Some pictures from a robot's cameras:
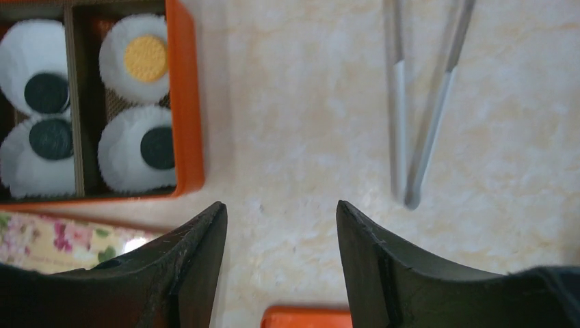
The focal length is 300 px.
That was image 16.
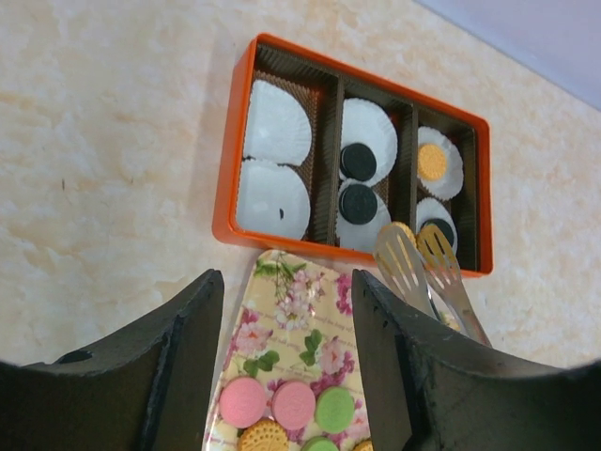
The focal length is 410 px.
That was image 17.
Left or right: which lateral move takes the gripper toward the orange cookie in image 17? Right.
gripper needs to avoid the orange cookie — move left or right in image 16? Right.
